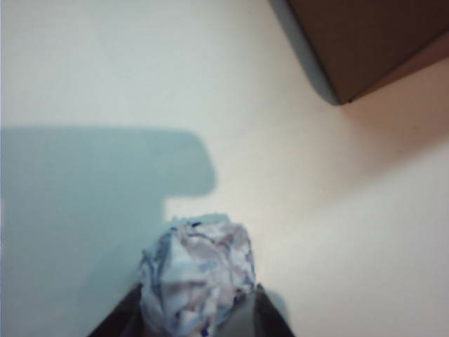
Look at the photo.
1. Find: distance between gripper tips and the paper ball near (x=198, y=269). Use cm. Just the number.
0.8
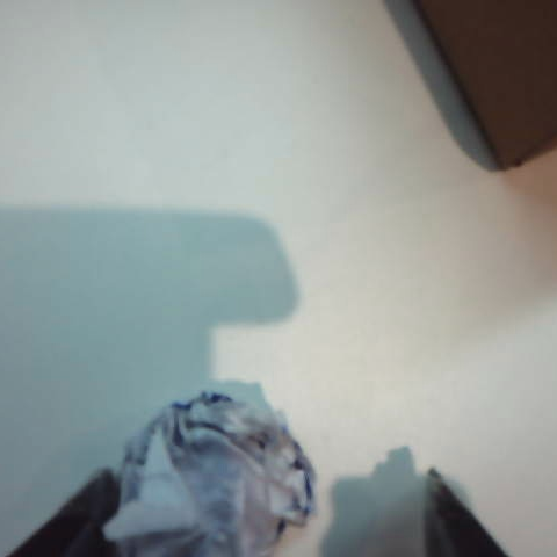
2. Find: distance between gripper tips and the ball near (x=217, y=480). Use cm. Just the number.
1.1
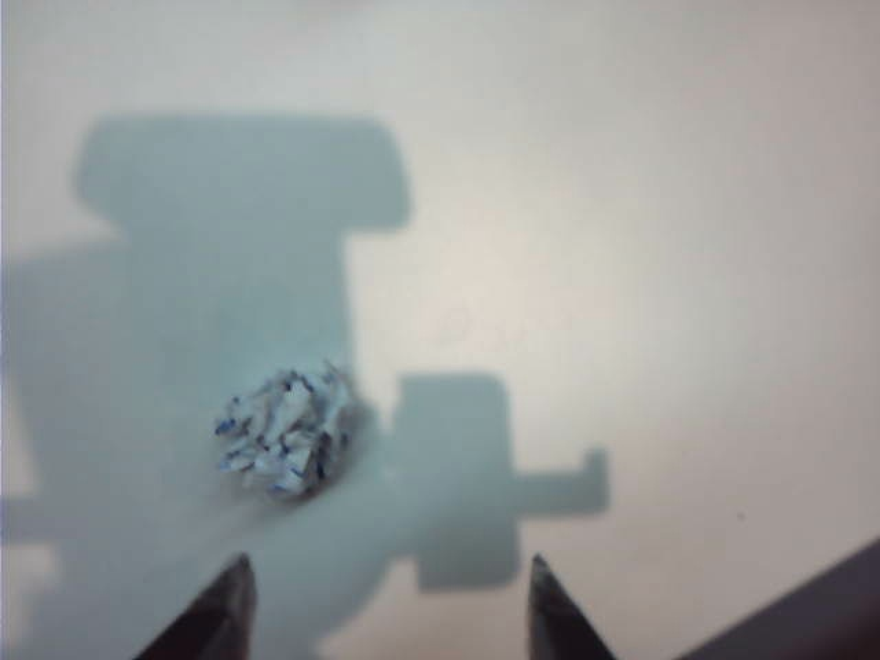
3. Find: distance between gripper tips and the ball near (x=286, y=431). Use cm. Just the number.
7.0
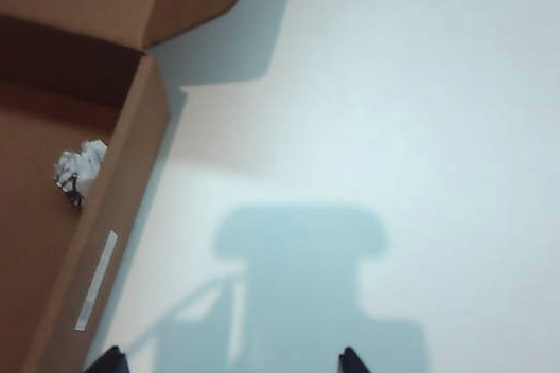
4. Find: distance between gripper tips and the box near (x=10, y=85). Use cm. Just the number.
23.9
